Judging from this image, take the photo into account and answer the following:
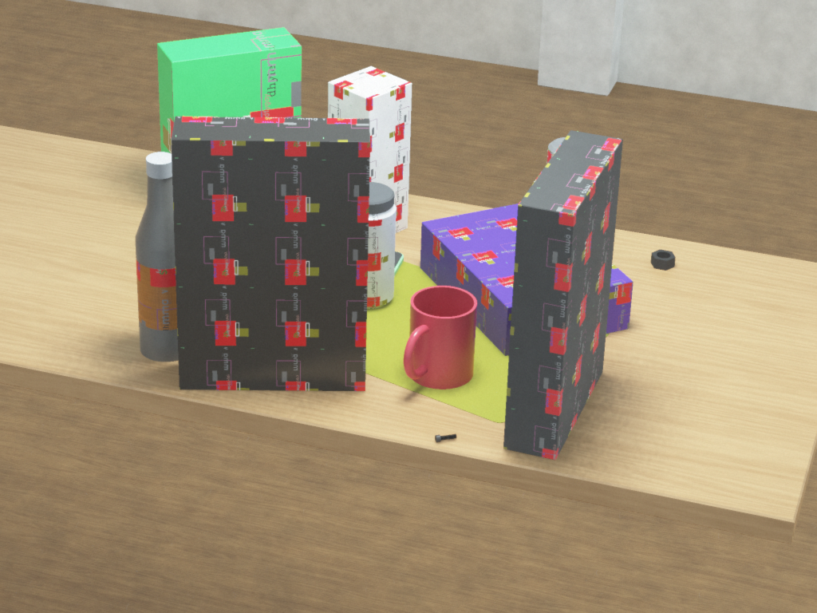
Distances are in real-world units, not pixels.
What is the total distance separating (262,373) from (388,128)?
0.401 metres

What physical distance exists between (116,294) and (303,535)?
125.4 cm

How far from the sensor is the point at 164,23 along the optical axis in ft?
18.208

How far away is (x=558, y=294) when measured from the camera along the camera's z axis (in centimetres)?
196.8

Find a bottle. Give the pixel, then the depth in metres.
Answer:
(157, 264), 2.149 metres

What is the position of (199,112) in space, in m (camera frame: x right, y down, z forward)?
(-0.253, -0.233, 2.444)

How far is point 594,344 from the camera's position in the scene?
2.135m

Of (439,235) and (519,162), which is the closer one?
(439,235)

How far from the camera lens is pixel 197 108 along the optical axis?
96.07 inches

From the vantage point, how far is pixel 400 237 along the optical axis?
247.8 cm

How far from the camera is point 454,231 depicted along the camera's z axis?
2.359 metres

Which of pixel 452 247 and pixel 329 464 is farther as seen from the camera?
pixel 329 464

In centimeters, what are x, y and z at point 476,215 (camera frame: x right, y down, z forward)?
(8.1, -10.7, 239.5)

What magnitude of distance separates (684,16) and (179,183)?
3299mm

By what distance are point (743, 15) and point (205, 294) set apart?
325.3 cm

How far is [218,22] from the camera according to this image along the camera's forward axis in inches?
219.11

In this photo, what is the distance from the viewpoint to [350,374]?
2154 mm
